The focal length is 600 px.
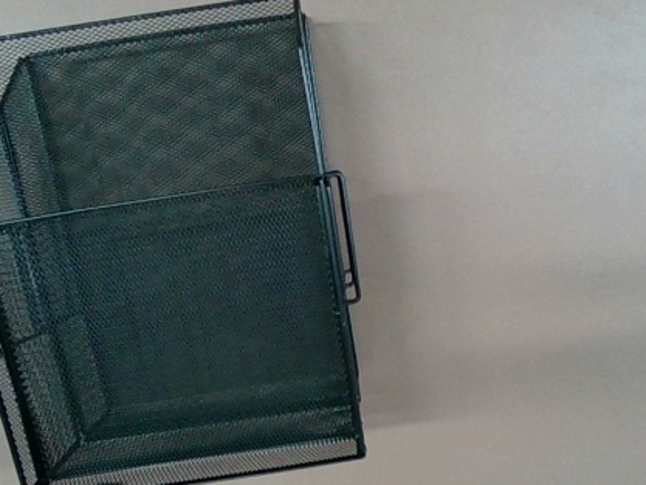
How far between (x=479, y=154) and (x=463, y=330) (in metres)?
0.161

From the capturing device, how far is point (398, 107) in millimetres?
525

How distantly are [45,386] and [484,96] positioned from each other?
1.419 ft

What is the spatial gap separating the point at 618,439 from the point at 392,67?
0.411 m

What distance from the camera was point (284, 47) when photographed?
520 millimetres

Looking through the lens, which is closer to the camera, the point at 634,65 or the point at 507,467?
the point at 634,65

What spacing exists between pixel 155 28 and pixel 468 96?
266 mm

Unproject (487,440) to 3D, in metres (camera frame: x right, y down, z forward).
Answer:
(0.159, 0.192, 0.561)

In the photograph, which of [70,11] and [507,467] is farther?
[507,467]

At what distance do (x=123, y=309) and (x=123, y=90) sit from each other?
0.627 feet

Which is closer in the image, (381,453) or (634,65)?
(634,65)

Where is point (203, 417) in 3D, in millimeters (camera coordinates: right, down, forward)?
(-107, 158, 534)

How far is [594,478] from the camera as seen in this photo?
562 millimetres

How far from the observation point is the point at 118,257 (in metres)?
0.542

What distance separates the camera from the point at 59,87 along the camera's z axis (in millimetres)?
529

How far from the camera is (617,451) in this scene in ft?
1.831

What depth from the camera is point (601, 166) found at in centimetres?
52.5

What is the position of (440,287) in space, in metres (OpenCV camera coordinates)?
(0.108, 0.042, 0.543)

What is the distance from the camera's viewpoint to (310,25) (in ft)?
1.701

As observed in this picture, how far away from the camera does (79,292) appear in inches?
21.31

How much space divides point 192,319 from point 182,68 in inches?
8.61
